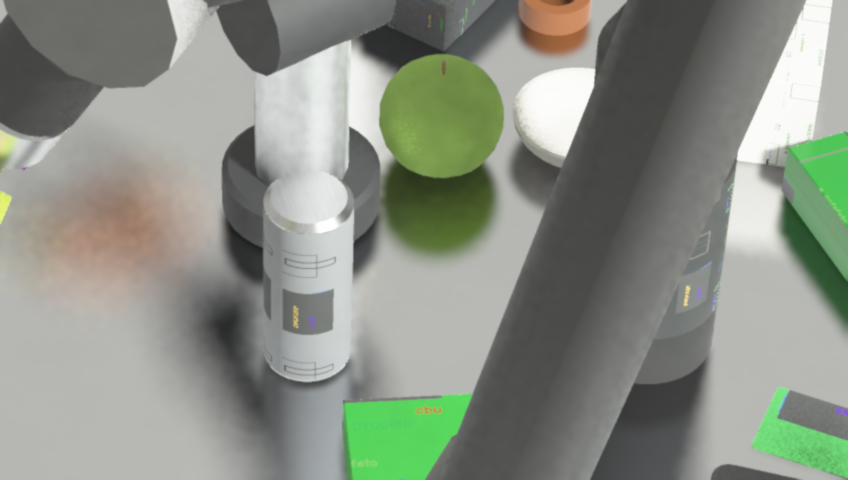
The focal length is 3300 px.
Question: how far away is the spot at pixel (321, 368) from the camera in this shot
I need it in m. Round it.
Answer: 2.0 m

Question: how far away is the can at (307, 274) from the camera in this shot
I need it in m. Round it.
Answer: 1.9 m

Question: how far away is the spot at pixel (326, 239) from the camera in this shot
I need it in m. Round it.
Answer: 1.9 m

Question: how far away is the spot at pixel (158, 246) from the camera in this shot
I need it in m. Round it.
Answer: 2.1 m

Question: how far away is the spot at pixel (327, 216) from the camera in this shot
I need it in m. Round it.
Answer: 1.9 m

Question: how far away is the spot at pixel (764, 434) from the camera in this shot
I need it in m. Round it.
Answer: 2.0 m

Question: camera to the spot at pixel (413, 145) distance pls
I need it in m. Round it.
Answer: 2.1 m

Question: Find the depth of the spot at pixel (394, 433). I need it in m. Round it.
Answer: 1.9 m

